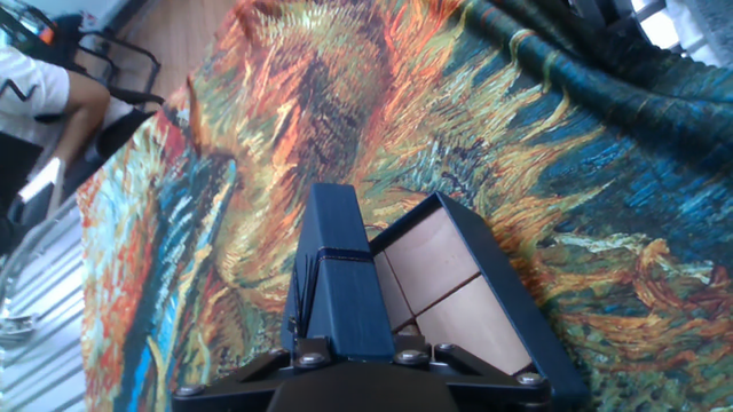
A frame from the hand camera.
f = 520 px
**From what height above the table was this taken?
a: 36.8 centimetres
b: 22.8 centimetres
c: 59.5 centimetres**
a

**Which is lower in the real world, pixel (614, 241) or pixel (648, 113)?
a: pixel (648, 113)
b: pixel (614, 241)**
b

